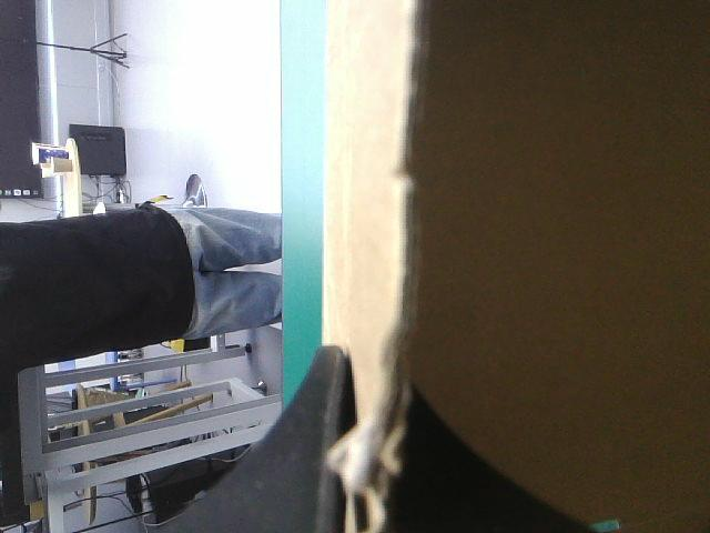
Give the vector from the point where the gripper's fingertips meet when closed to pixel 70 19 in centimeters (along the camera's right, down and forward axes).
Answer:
(-229.0, -183.0, 441.4)

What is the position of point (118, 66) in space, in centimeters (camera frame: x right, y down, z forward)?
(-198.4, -148.1, 473.1)

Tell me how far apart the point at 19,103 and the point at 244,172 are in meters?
2.57

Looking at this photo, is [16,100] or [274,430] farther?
[16,100]

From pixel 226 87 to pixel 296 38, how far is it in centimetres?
269.4

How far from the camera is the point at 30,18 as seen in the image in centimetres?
437.2

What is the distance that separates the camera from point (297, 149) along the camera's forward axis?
0.51m

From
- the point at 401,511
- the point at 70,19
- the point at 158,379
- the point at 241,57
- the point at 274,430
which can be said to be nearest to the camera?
the point at 401,511

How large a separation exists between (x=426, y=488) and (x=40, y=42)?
17.157ft

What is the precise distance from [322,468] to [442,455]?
1.6 centimetres

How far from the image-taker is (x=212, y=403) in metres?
2.88

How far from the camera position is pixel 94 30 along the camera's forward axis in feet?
15.21

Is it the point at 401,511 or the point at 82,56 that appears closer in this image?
the point at 401,511

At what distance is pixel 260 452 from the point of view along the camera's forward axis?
7.7cm

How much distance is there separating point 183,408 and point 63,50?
328.5 centimetres

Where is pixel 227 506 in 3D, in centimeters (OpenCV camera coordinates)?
(-1.4, 3.1, 6.3)

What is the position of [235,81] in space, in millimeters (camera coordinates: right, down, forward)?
(-612, -842, 2940)

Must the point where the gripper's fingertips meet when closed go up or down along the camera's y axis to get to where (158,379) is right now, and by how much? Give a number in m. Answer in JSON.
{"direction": "down", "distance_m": 0.865}

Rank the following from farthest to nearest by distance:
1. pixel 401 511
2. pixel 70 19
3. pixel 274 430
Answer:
pixel 70 19, pixel 274 430, pixel 401 511

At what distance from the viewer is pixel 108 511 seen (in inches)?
101.44

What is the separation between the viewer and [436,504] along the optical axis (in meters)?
0.06

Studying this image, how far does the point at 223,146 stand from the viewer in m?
3.11

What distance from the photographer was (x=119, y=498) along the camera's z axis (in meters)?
2.60

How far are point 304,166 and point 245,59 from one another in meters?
2.53

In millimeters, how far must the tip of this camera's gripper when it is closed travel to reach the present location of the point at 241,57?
2968

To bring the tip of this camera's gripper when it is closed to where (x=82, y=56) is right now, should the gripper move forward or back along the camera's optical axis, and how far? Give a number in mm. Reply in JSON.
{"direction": "forward", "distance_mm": 4453}

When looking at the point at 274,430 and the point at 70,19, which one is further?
the point at 70,19
